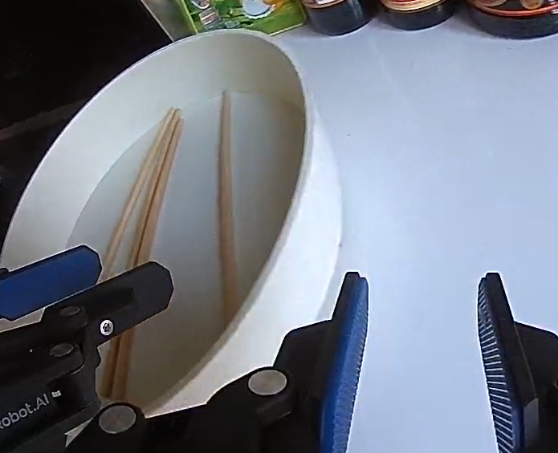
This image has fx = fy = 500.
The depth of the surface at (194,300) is 0.304 metres.
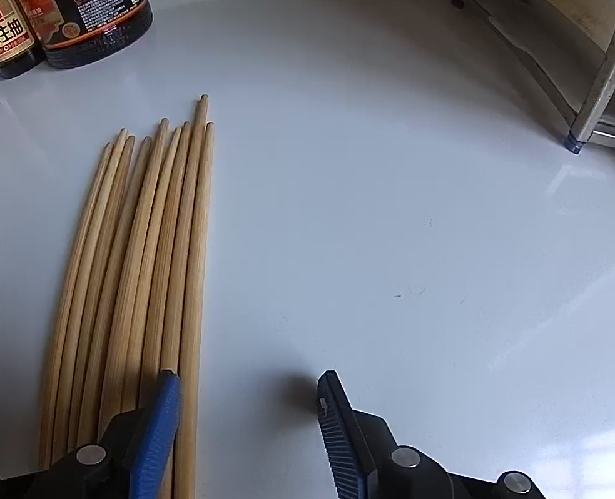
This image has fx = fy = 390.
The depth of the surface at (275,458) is 0.111 metres.
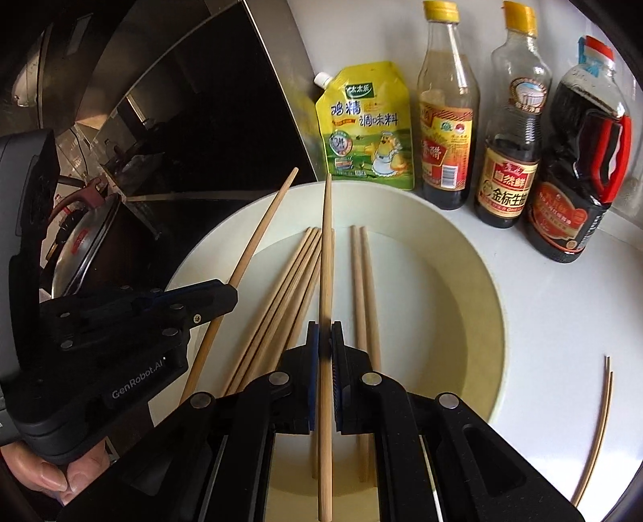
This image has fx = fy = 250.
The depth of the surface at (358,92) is 0.249 metres.
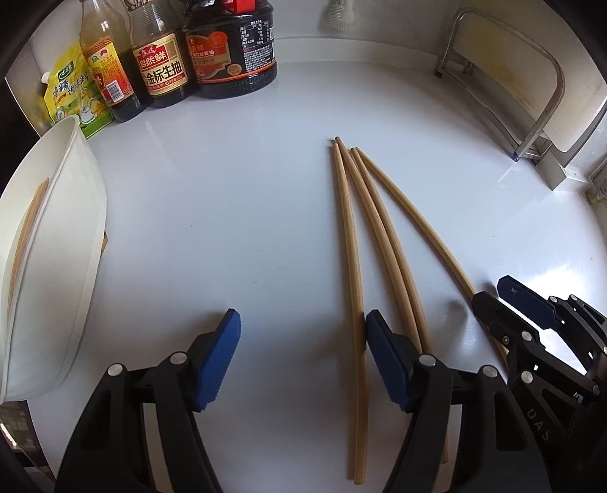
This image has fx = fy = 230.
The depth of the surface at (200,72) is 0.179 metres.
